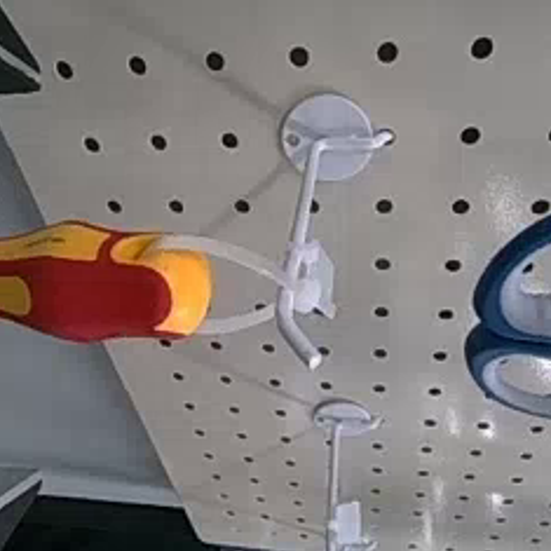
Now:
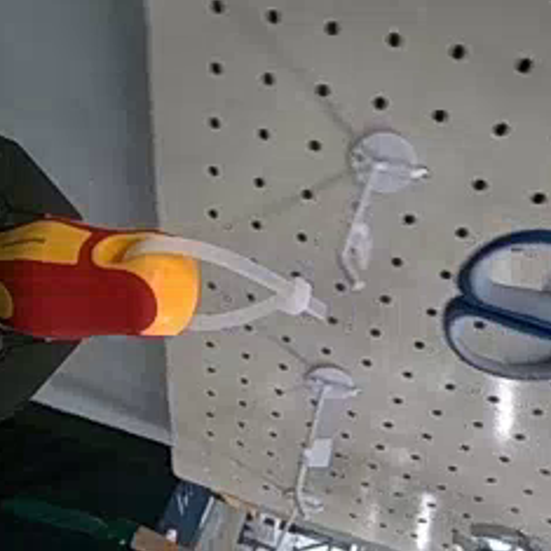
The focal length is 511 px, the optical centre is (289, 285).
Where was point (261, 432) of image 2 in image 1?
[280, 484]
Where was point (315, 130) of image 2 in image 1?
[223, 118]
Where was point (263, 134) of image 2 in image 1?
[158, 142]
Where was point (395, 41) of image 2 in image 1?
out of view
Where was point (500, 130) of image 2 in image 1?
[482, 49]
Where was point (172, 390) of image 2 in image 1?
[165, 460]
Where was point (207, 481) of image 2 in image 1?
[241, 541]
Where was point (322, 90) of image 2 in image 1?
[214, 61]
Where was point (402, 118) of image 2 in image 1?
[335, 69]
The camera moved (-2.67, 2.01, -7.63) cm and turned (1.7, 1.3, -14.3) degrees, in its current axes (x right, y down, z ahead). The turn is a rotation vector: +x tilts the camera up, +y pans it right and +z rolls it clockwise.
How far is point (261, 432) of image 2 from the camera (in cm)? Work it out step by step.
Match in image 1: (280, 484)
Lens distortion: small
Without the rotation = (280, 484) rotated by (-1.7, -1.3, 14.3) degrees = (217, 492)
Disparity in y = 492 - 432 = 60 px
Pixels from centre = 492 - 285 = 207 px
Depth = (focal length * move down - pixels from centre * move ahead) / disparity = (511 * 2.01 - 207 * (-7.63)) / 60 = (1027.11 - (-1579.41)) / 60 = 2606.52 / 60 = 43.4 cm
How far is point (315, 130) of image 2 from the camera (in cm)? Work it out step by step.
Match in image 1: (223, 118)
Lens distortion: small
Without the rotation = (223, 118) rotated by (-1.7, -1.3, 14.3) degrees = (253, 122)
Disparity in x = 253 - 315 = -62 px
Pixels from centre = 253 - 289 = -36 px
Depth = (focal length * move right - pixels from centre * move ahead) / disparity = (511 * (-2.67) - (-36) * (-7.63)) / (-62) = (-1364.37 - 274.68) / (-62) = -1639.05 / (-62) = 26.4 cm
